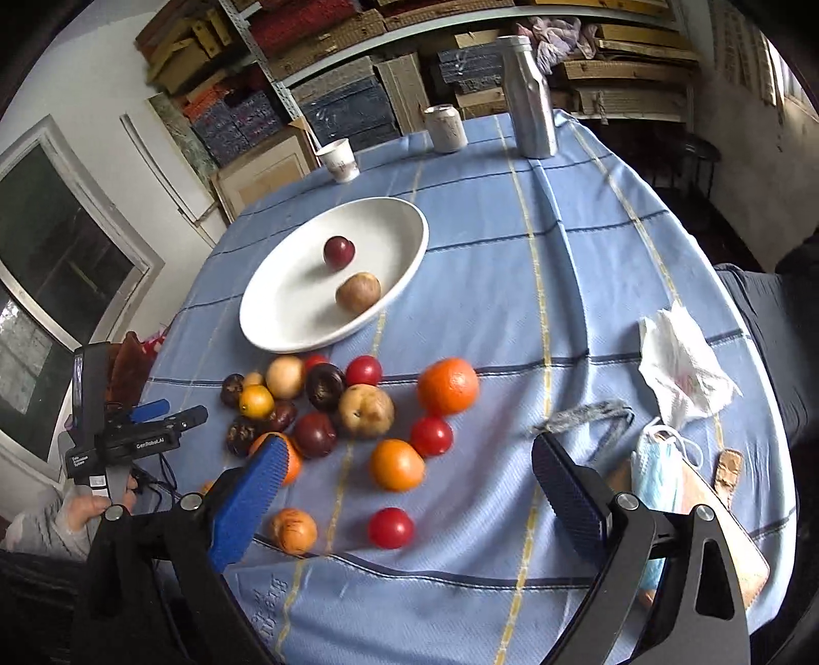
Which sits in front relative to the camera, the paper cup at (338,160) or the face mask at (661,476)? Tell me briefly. The face mask is closer to the camera.
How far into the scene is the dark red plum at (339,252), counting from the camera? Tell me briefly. 35.2 centimetres or so.
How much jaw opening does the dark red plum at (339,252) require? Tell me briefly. 3.9 centimetres or so.
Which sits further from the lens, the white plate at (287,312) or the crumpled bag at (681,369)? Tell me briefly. My answer is the white plate.
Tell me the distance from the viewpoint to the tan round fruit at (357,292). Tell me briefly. Estimated at 28.7 centimetres.
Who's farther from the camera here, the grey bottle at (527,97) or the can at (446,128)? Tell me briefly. That would be the can.
